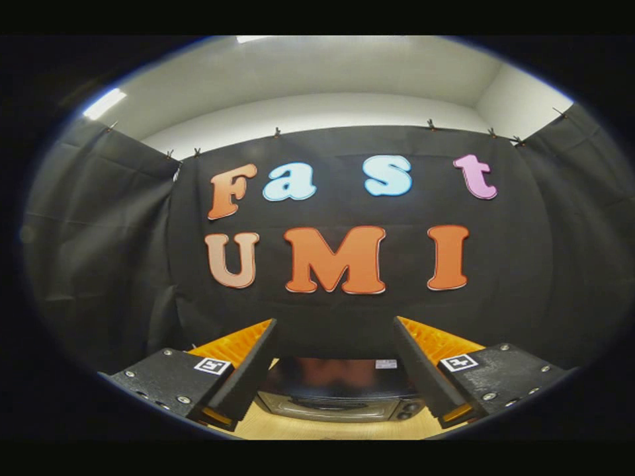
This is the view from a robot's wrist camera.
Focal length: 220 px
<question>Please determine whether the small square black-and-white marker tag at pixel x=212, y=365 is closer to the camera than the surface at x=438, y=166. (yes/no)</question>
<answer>yes</answer>
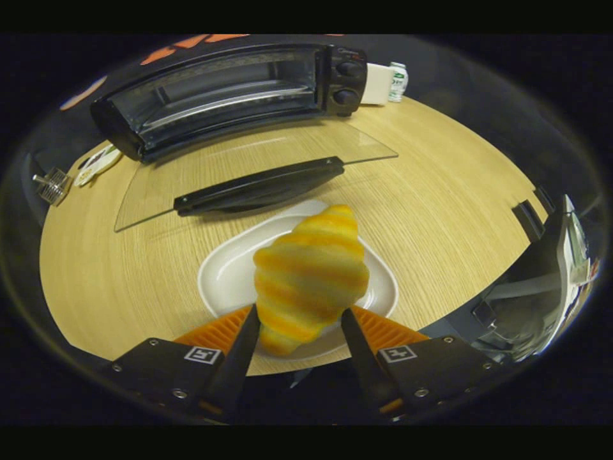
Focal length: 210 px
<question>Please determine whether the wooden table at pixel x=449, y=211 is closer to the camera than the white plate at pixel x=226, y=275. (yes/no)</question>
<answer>no</answer>
